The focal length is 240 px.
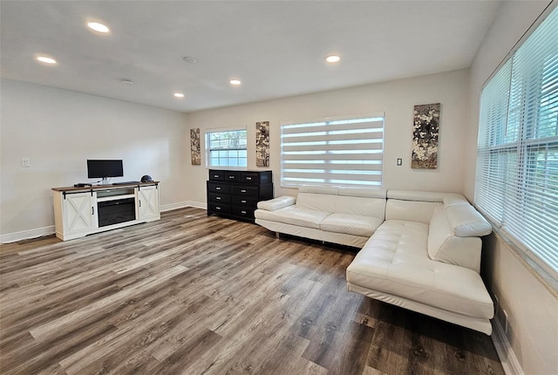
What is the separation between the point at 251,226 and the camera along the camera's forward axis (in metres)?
4.68

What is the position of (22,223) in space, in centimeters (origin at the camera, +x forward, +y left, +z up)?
(385, 416, -59)

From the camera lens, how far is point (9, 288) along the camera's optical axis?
95.4 inches

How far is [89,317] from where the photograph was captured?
78.5 inches

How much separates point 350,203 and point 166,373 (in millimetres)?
3170

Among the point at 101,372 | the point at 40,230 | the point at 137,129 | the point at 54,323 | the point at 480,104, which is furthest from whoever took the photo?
the point at 137,129

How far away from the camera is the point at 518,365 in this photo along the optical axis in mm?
1355

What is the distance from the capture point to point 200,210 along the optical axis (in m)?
6.02

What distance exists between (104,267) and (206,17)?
9.78ft

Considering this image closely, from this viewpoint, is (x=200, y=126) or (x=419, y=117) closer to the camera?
(x=419, y=117)

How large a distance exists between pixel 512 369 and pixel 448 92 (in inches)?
127

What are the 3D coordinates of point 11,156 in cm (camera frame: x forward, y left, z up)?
(370, 416, 48)

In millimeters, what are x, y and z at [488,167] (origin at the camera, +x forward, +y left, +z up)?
(2211, -1951, 183)

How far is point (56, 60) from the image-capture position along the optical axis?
115 inches

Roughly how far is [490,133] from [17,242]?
6.36m

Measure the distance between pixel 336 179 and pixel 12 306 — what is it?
4.26m

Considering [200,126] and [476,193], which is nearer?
[476,193]

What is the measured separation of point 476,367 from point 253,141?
4681mm

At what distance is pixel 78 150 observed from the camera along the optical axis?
173 inches

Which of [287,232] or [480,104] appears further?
[287,232]

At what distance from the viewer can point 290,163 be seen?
15.7ft

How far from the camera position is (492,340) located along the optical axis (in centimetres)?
171

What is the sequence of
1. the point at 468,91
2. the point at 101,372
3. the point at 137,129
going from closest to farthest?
the point at 101,372
the point at 468,91
the point at 137,129
